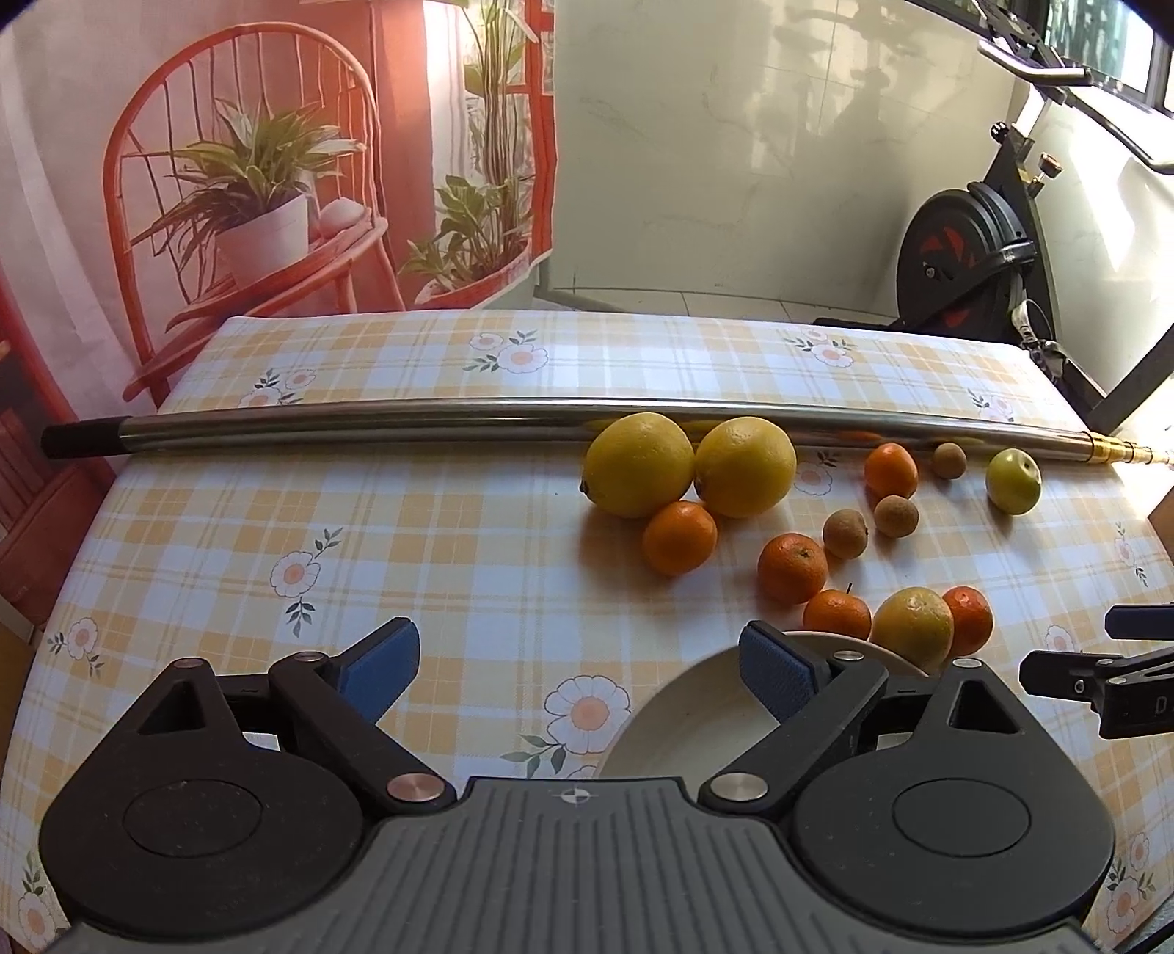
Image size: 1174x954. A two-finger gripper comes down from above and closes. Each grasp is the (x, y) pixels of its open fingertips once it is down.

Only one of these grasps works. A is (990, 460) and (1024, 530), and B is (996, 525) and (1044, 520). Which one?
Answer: A

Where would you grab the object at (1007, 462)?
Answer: [[974, 463], [1037, 524]]

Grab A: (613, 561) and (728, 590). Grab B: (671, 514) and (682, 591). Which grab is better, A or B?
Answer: B

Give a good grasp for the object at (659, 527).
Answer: [[611, 525], [743, 573]]

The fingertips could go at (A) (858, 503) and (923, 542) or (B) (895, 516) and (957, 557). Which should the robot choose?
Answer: A

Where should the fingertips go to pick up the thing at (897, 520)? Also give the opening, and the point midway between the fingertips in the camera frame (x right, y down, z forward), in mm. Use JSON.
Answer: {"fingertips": [[853, 516], [925, 535]], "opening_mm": 55, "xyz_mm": [198, 19, 306]}

